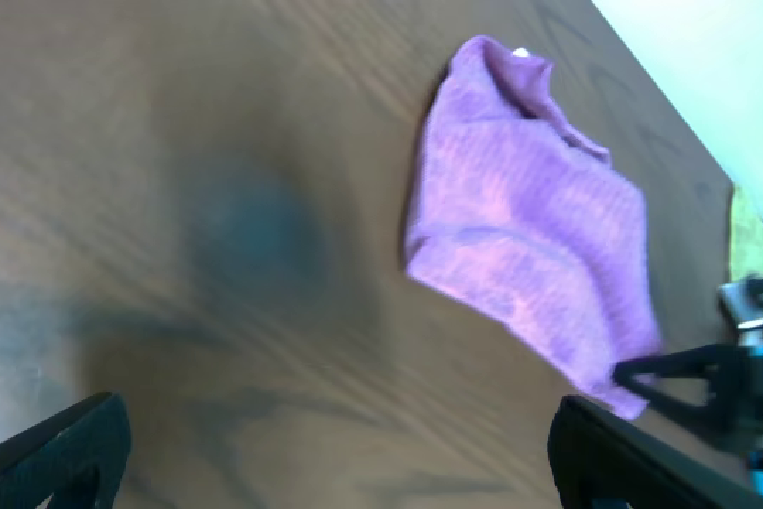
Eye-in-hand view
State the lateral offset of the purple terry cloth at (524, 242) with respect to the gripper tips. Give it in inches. Maybe 5.3 inches to the right.
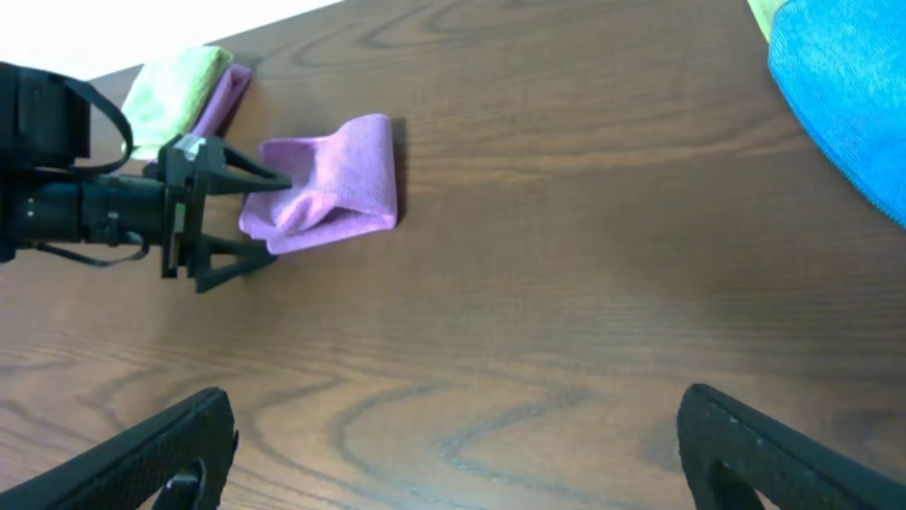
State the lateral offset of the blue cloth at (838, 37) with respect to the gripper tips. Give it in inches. Maybe 11.1 inches to the right.
